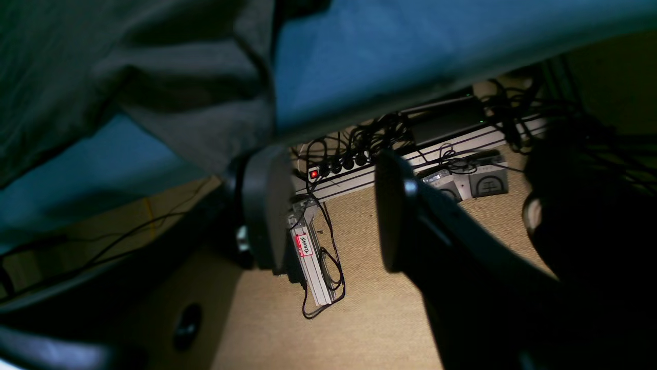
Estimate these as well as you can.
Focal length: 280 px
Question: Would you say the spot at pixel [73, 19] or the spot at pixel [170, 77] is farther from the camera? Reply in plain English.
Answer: Measured from the camera, the farther of the spot at pixel [73, 19] and the spot at pixel [170, 77] is the spot at pixel [73, 19].

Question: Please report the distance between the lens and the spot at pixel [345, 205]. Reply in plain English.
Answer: The scene depth at the spot at pixel [345, 205] is 37.0 inches.

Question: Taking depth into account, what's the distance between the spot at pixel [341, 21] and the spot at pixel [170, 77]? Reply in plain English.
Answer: The distance from the spot at pixel [341, 21] to the spot at pixel [170, 77] is 4.7 inches.

